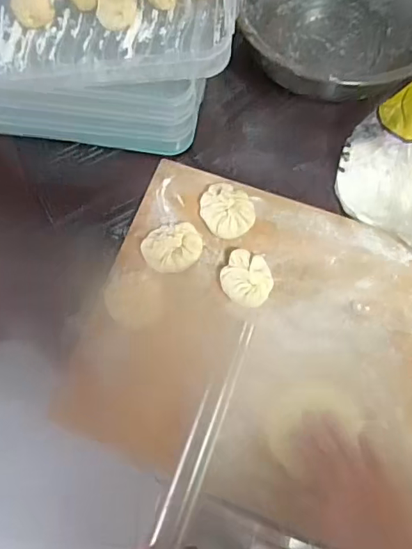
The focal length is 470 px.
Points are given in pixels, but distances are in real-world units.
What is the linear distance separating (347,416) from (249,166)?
0.34 m

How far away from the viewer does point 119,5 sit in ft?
1.76

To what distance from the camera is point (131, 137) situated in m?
0.60

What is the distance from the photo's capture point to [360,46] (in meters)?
0.69

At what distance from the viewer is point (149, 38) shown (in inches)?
21.66

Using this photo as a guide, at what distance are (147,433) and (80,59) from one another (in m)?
0.44

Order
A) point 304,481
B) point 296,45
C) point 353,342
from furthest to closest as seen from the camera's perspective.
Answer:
point 296,45, point 353,342, point 304,481

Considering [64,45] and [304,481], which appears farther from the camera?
[64,45]

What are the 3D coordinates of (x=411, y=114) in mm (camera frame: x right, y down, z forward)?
(223, -174, 538)

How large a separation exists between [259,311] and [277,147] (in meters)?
0.24

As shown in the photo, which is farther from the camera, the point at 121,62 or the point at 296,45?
the point at 296,45

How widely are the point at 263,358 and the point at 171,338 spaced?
4.15 inches

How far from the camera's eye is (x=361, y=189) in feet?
1.95

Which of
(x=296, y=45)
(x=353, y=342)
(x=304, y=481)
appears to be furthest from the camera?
(x=296, y=45)

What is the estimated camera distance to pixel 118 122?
58.7cm

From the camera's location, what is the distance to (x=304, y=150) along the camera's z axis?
637 millimetres

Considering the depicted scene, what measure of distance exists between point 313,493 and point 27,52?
59.8 centimetres

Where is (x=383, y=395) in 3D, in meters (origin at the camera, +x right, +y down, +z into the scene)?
(0.190, 0.131, 0.516)

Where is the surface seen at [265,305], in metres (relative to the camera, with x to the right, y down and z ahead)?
(0.068, 0.036, 0.544)

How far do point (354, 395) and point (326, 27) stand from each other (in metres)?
0.52

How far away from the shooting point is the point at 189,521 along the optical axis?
16.75 inches

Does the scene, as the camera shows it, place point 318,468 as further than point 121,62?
No

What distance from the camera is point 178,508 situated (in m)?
0.42
